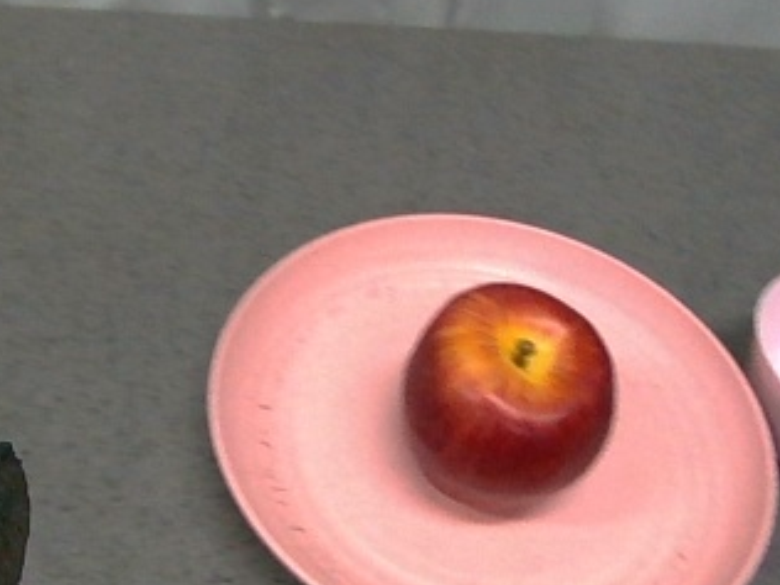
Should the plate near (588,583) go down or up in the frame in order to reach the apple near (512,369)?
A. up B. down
A
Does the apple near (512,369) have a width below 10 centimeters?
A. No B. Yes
B
